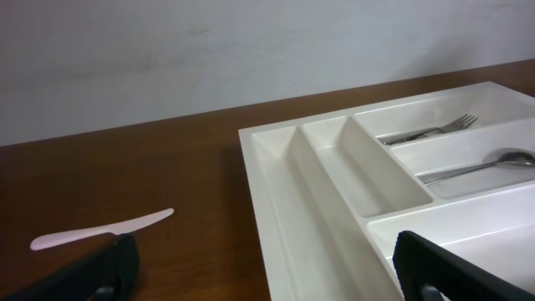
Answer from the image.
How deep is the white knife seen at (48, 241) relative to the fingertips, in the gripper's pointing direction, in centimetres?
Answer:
18.1 centimetres.
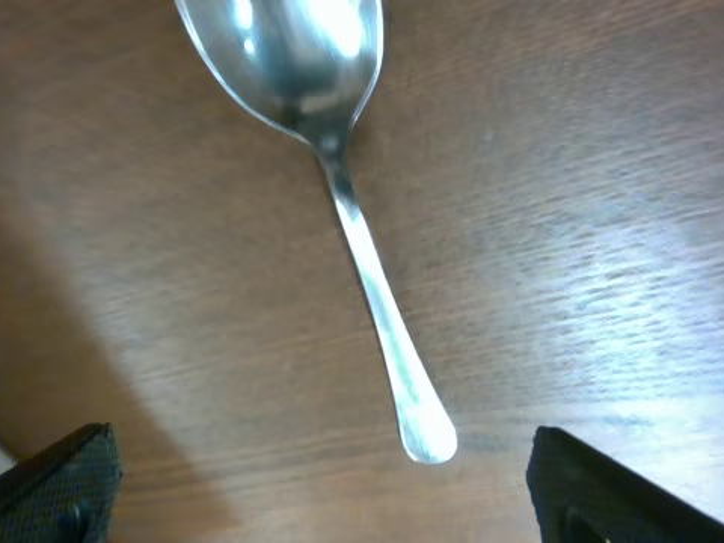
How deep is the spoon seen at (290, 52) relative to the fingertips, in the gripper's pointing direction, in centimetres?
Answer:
4.9 centimetres.
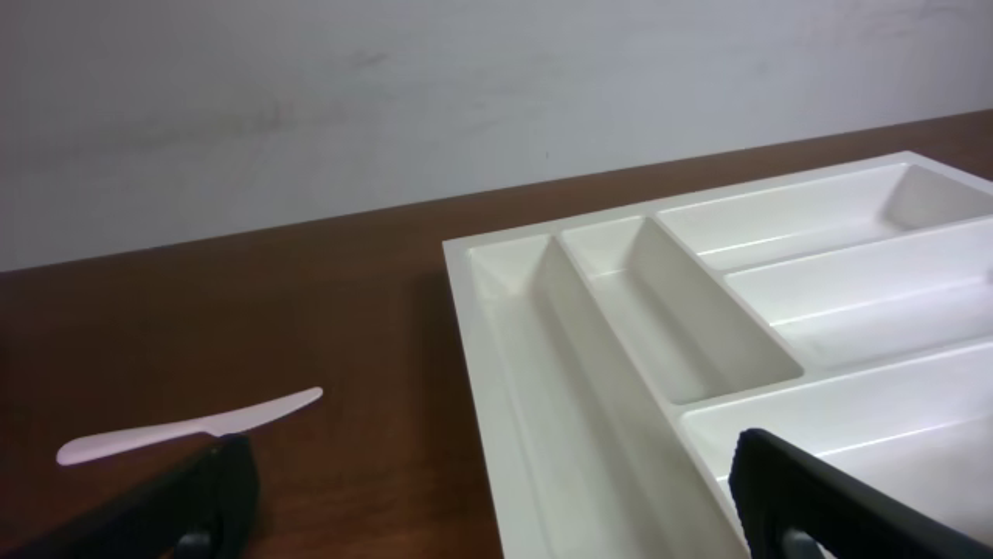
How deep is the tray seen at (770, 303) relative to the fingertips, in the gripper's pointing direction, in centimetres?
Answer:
24.2 centimetres.
